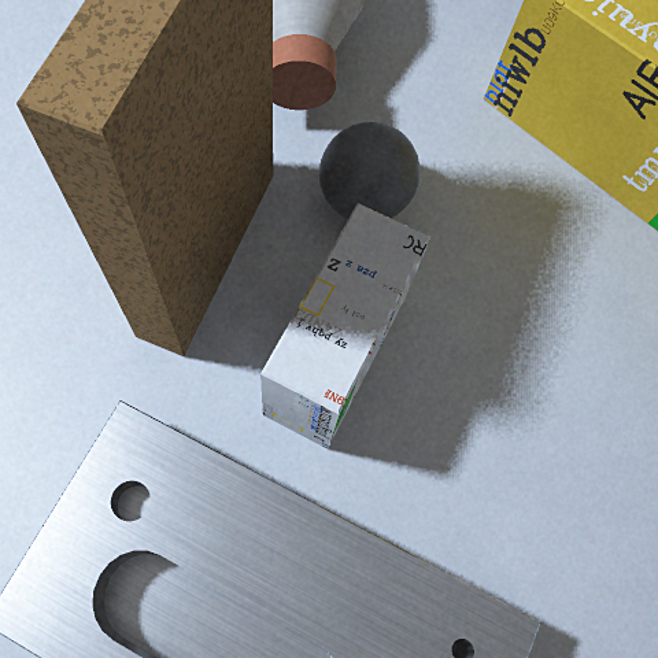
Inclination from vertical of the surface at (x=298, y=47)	87 deg
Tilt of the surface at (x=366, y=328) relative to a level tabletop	0 deg
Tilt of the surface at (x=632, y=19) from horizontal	0 deg
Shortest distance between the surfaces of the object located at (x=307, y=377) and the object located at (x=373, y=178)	1.4 centimeters
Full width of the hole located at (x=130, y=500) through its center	1.3 centimeters
